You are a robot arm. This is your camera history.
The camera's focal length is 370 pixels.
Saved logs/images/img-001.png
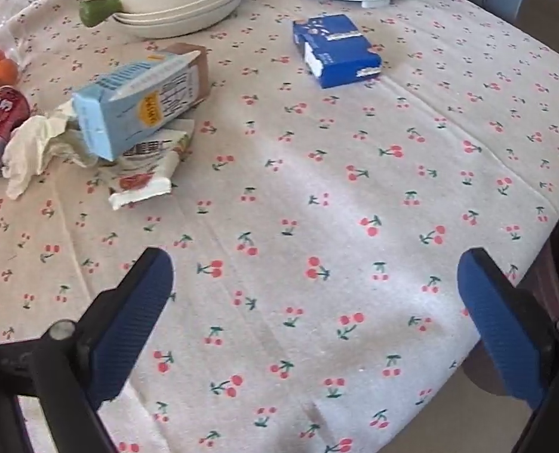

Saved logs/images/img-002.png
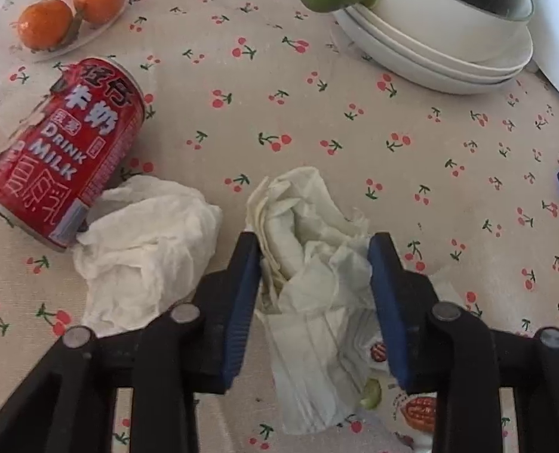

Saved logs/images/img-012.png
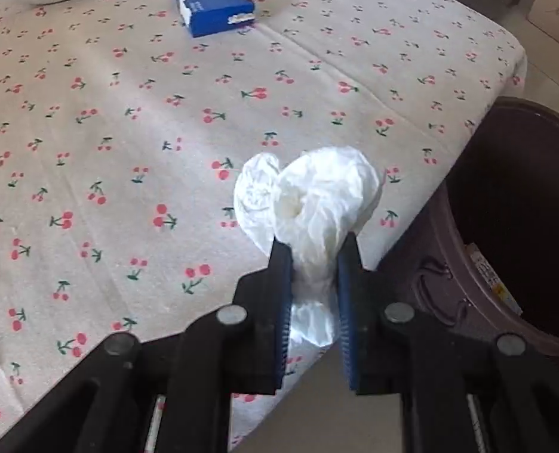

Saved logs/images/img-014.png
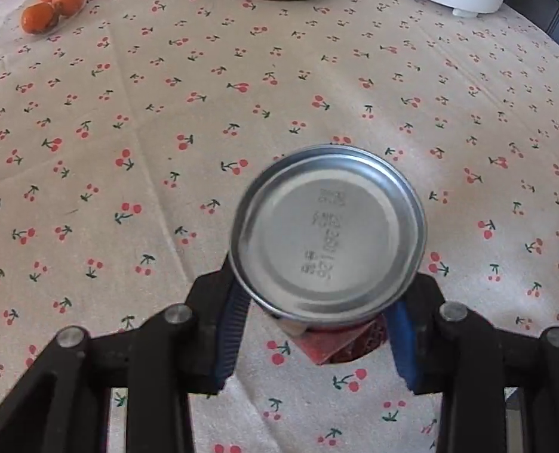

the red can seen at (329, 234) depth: 0.092 meters
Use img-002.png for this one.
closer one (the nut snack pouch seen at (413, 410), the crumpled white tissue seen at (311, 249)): the crumpled white tissue
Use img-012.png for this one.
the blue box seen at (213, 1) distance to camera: 0.261 meters
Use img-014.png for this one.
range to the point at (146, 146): 0.239 meters
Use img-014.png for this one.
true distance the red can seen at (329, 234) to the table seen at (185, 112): 0.200 meters
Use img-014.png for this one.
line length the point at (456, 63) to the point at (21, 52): 0.450 meters
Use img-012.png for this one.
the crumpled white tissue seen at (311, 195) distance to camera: 0.121 meters
